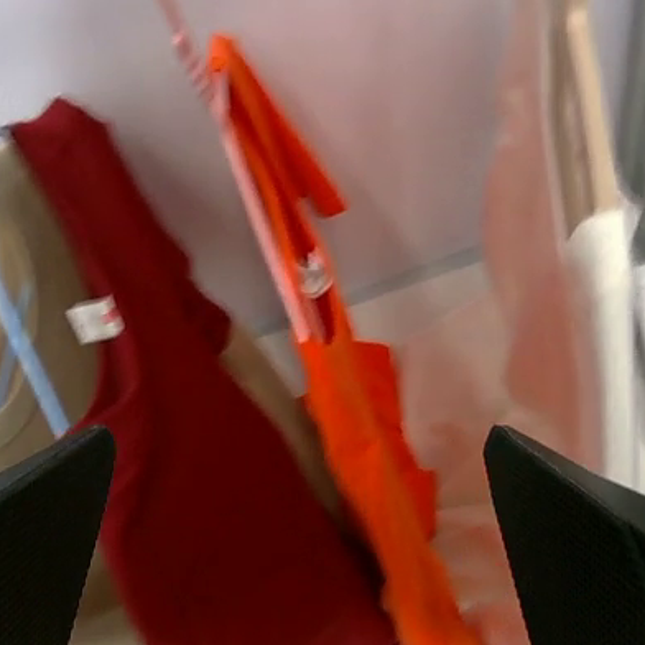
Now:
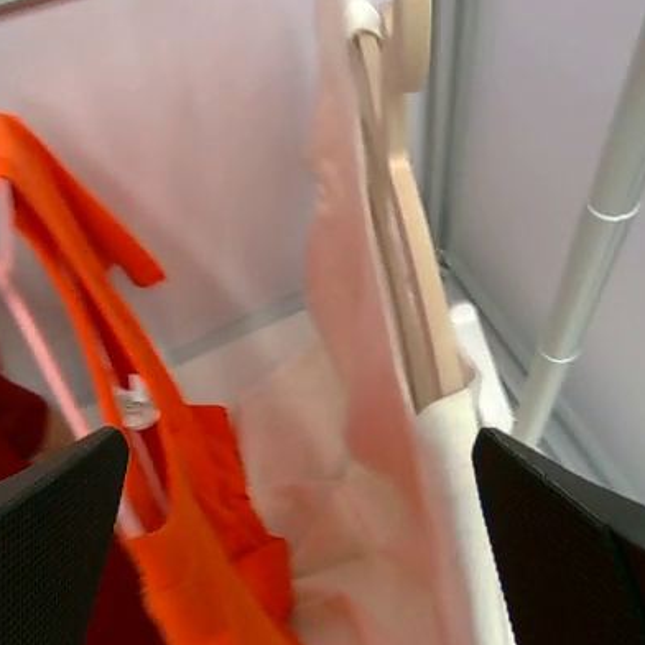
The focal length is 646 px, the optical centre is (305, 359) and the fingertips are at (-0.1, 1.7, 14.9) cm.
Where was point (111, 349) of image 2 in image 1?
[297, 234]
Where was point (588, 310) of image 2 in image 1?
out of view
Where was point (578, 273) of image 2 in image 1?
out of view
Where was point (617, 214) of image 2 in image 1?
out of view
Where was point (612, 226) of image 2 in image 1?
out of view
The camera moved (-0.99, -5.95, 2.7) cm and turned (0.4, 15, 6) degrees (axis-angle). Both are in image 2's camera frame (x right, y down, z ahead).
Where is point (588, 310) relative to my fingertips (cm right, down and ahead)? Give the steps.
Match in image 1: out of view, so can't triangulate
Depth by eye ≈ 34.8 cm
Right of the camera ≈ 15.4 cm
Down from the camera ≈ -2.7 cm
From the fingertips = (right, down, depth) - fingertips = (15.4, -2.7, 34.8) - (-0.1, 1.7, 14.9) = (15.5, -4.4, 19.9) cm
If I closed now, would that point be between the fingertips? no
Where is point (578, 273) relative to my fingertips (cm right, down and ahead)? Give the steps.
Match in image 1: out of view, so can't triangulate
Depth by eye ≈ 32.4 cm
Right of the camera = (x - centre x) × depth / focal length = (578 - 305) × 32.4 / 646 = 13.7 cm
Down from the camera = (y - centre y) × depth / focal length = (273 - 359) × 32.4 / 646 = -4.3 cm
From the fingertips = (right, down, depth) - fingertips = (13.7, -4.3, 32.4) - (-0.1, 1.7, 14.9) = (13.8, -6.0, 17.5) cm
If I closed now, would that point be between the fingertips? no
